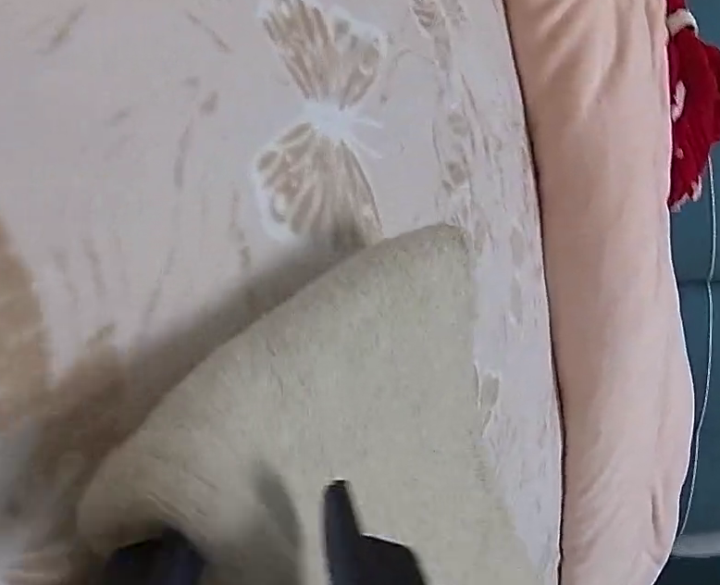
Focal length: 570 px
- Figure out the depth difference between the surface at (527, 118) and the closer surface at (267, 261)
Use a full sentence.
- The depth of the surface at (527, 118) minus the depth of the surface at (267, 261) comes out to 0.434 meters.
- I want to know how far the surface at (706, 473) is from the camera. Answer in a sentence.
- In this image, the depth of the surface at (706, 473) is roughly 1.571 meters.
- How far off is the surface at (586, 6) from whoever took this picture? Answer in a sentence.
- The camera sees the surface at (586, 6) at a depth of 0.570 meters.
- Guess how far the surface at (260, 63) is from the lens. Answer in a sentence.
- The range from the camera to the surface at (260, 63) is 0.188 meters.
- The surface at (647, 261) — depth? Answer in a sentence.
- From the lens, the surface at (647, 261) is about 0.673 meters away.
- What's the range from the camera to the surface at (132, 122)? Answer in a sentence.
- The camera sees the surface at (132, 122) at a depth of 0.138 meters.
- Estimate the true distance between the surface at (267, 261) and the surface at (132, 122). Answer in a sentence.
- The vector from the surface at (267, 261) to the surface at (132, 122) has a length of 0.069 meters.
